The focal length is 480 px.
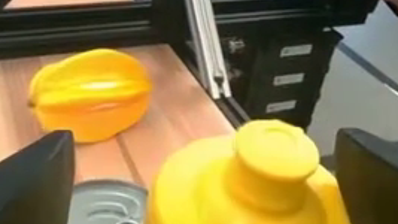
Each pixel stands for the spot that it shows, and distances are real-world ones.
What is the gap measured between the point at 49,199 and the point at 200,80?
39.3 cm

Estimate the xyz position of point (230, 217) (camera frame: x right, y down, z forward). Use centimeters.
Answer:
(0.6, 2.1, 9.9)

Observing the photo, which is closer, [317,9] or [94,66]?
[94,66]

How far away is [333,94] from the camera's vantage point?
2.09 metres

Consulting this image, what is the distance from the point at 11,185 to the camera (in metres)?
0.07

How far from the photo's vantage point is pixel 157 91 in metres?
0.45

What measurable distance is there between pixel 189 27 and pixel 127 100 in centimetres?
14.1

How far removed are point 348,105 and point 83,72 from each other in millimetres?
1829

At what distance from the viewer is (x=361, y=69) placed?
2.31 meters

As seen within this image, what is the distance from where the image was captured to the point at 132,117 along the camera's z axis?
384mm

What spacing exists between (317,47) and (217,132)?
0.856 feet

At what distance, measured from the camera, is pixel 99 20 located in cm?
52.1

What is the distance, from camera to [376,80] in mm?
2250

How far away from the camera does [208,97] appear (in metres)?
0.46

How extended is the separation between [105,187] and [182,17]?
251 millimetres

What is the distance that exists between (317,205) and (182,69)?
0.39 m

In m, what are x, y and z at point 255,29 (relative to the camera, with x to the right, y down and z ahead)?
(0.066, -0.099, 0.570)

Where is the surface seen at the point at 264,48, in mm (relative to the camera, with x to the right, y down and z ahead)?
(78, -78, 587)

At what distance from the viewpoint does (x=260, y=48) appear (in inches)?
23.03

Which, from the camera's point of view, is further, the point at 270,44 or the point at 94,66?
the point at 270,44
